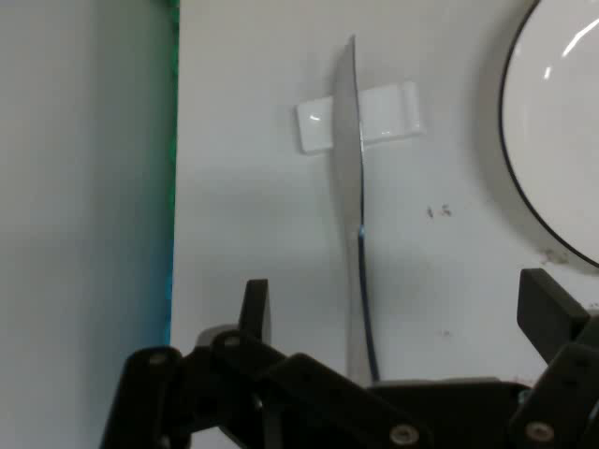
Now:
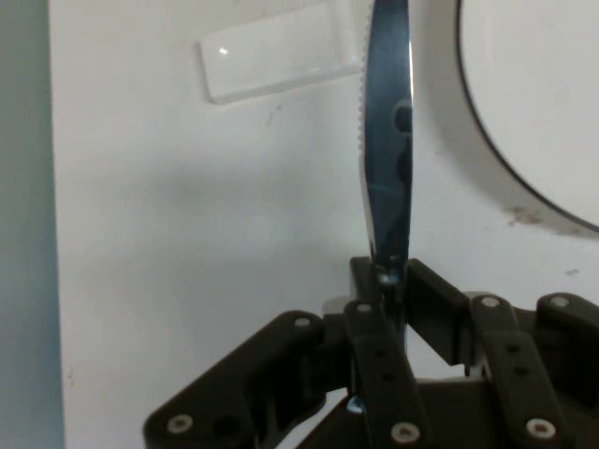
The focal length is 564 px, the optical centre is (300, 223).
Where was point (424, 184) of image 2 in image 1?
[471, 226]
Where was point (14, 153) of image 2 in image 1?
[140, 185]
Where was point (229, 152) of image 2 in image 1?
[313, 192]
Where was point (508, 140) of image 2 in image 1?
[540, 197]
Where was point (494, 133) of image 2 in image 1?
[529, 190]
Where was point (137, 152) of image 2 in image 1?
[240, 189]
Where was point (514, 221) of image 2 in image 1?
[546, 260]
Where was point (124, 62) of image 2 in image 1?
[234, 119]
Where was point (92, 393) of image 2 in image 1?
hidden
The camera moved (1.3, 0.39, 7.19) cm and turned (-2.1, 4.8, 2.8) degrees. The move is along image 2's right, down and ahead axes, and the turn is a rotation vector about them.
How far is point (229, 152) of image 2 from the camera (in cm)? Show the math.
Match in image 1: (313, 192)
Lens distortion: small
Without the rotation = (313, 192) rotated by (2.1, -4.8, -2.8) degrees = (264, 172)
Shift in x = 264 - 229 = 35 px
Pixels from centre = 264 - 300 = -36 px
Depth = (focal length × move right - pixels from centre × move ahead) / shift = (564 × 1.3 - (-36) × 7.19) / 35 = (733.2 - (-258.84)) / 35 = 992.04 / 35 = 28.3 cm
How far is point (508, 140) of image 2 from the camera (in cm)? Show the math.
Match in image 1: (540, 197)
Lens distortion: small
Without the rotation = (540, 197) rotated by (2.1, -4.8, -2.8) degrees = (485, 167)
Shift in y = 167 - 140 = 27 px
Pixels from centre = 167 - 223 = -56 px
Depth = (focal length × move down - pixels from centre × move ahead) / shift = (564 × 0.39 - (-56) × 7.19) / 27 = (219.96 - (-402.64)) / 27 = 622.6 / 27 = 23.1 cm
